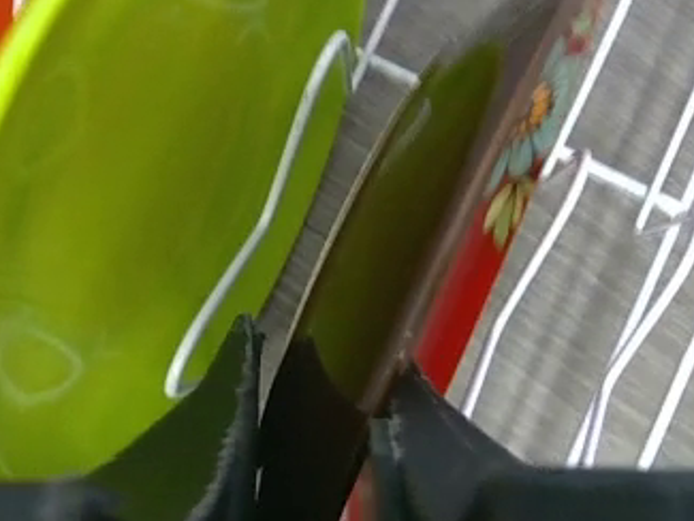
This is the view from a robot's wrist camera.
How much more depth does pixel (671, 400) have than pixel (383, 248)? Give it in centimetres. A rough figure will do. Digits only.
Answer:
14
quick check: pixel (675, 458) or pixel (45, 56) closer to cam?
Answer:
pixel (45, 56)
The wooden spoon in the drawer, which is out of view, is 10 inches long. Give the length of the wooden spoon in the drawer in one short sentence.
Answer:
The wooden spoon is 10 inches long.
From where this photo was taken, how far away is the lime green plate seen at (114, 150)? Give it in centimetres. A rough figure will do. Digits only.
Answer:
15
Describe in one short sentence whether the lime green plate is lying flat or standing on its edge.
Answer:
The lime green plate is standing on its edge.
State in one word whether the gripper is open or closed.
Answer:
Closed
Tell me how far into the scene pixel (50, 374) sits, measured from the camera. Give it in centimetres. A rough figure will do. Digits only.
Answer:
16
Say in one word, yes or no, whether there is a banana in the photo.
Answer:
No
